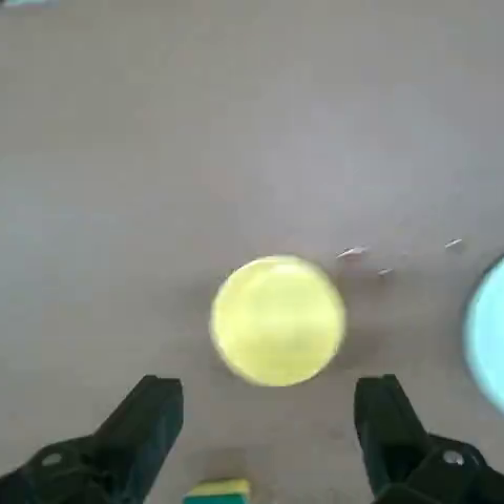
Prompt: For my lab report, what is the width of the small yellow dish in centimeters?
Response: 12.4

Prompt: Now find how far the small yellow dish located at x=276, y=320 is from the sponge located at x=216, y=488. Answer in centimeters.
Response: 18.9

